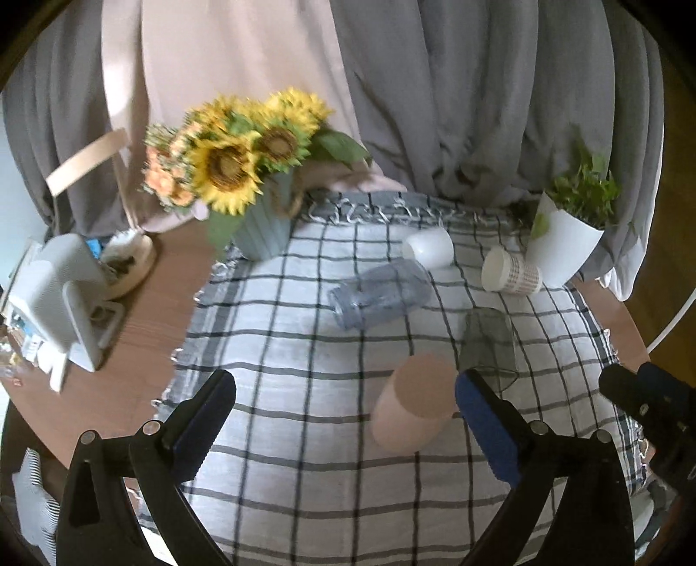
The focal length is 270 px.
Input: Please estimate how far the sunflower vase @ x=261, y=235 lies from the point at x=497, y=406.
A: 13 centimetres
B: 40 centimetres
C: 7 centimetres
D: 22 centimetres
Output: B
Input: Estimate the camera's range to the white cup @ x=428, y=246.
A: 25 centimetres
B: 60 centimetres
C: 39 centimetres
Output: C
Input: I'm trying to figure out if the sunflower vase @ x=261, y=235 or the patterned paper cup @ x=511, y=270 is closer to the camera. Which?
A: the patterned paper cup
B: the sunflower vase
Output: A
Input: Who's closer to the camera, the pink cup @ x=413, y=403 or the checked cloth @ x=304, y=479?
A: the checked cloth
B: the pink cup
Output: B
